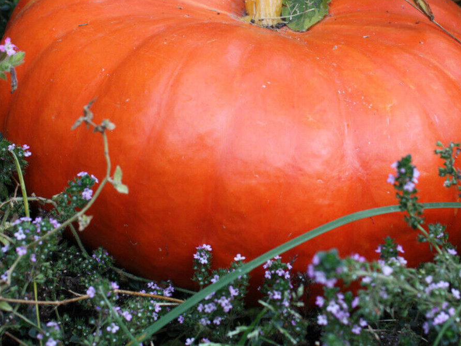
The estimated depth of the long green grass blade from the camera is 481 millimetres.
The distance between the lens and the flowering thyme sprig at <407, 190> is 468 millimetres.
